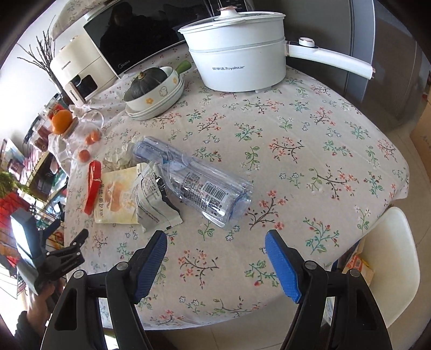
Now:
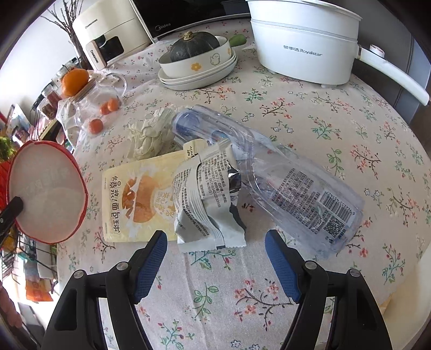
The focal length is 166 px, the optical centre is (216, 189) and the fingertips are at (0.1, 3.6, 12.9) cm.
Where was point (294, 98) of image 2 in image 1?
[226, 111]
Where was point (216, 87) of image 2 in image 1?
[168, 113]
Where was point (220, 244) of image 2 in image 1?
[167, 226]
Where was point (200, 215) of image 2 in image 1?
[148, 208]
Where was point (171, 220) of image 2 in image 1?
[129, 210]
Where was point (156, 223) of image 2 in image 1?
[121, 212]
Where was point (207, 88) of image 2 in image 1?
[161, 116]
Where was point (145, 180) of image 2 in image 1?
[117, 184]
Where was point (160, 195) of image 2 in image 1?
[124, 195]
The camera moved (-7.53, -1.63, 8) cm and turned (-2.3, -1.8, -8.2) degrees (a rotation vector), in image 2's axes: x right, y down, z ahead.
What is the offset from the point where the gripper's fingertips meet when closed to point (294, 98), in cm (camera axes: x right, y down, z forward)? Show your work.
In image 1: (226, 111)
Lens distortion: too large to triangulate
Depth by eye ≈ 22.1 cm
Right of the camera ≈ 12.7 cm
Down from the camera ≈ -14.9 cm
Offset = (right, down, depth) - fingertips = (12.7, -14.9, 22.1) - (0.1, 3.6, 12.9) = (12.6, -18.5, 9.2) cm
Is that point where the fingertips would close? no
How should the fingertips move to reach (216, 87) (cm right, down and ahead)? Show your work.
In image 1: (168, 113)
Lens distortion: too large to triangulate
Depth by eye ≈ 26.5 cm
Right of the camera ≈ -0.1 cm
Down from the camera ≈ -18.9 cm
Offset = (right, down, depth) - fingertips = (-0.1, -18.9, 26.5) - (0.1, 3.6, 12.9) = (-0.2, -22.5, 13.6) cm
Is that point where the fingertips would close? no
